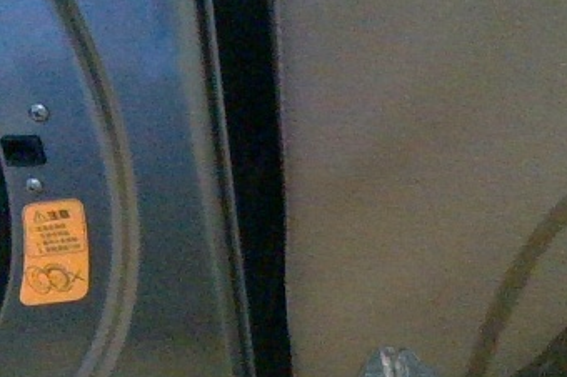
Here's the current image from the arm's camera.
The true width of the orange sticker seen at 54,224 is 1.3 in.
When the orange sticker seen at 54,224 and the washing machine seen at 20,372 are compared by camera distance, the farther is the washing machine.
